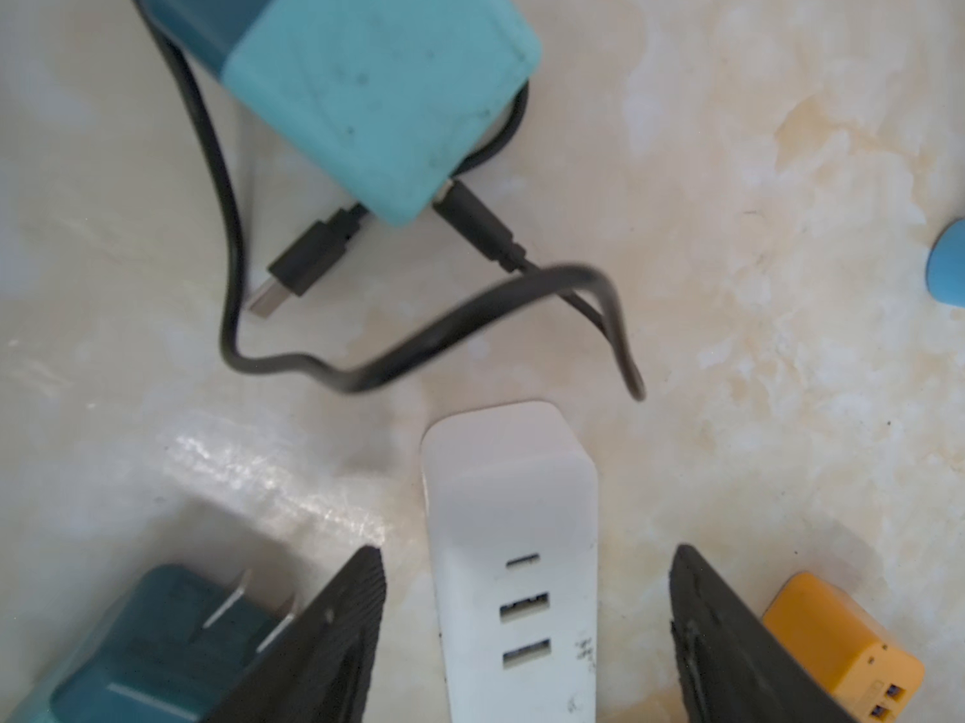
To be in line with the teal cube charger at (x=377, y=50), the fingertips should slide 2.3 cm left.
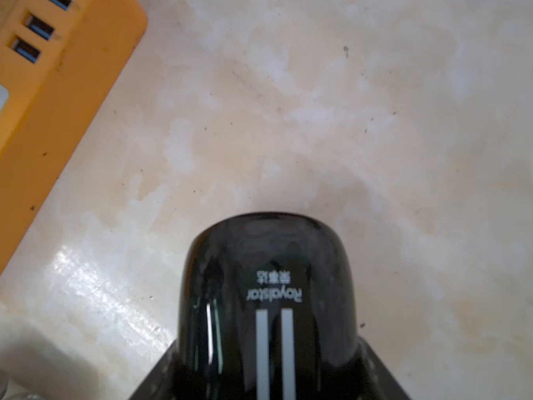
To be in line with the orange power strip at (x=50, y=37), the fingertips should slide 8.1 cm left.
